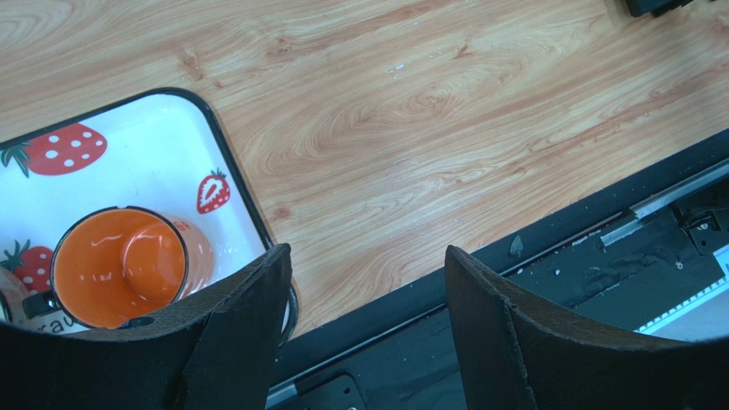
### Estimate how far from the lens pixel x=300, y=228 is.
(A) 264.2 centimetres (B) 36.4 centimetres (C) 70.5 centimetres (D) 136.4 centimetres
(B) 36.4 centimetres

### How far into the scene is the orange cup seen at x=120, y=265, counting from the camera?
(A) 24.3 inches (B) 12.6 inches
(B) 12.6 inches

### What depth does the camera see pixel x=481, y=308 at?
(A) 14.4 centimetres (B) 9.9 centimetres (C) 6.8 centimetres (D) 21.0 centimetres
(B) 9.9 centimetres

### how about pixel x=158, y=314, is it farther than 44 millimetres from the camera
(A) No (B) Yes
(B) Yes

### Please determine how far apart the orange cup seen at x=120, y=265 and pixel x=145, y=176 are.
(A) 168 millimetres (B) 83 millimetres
(B) 83 millimetres

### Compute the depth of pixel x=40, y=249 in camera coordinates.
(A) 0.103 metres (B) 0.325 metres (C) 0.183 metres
(B) 0.325 metres

